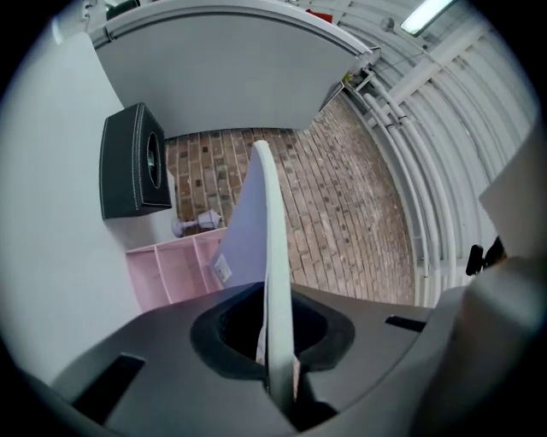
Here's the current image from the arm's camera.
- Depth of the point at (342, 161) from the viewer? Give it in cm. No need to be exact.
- Somewhere near 82 cm.
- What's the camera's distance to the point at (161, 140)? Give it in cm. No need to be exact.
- Maybe 22 cm.
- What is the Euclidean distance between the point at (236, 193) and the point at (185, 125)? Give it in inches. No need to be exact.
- The distance is about 16 in.
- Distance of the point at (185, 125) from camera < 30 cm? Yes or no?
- no
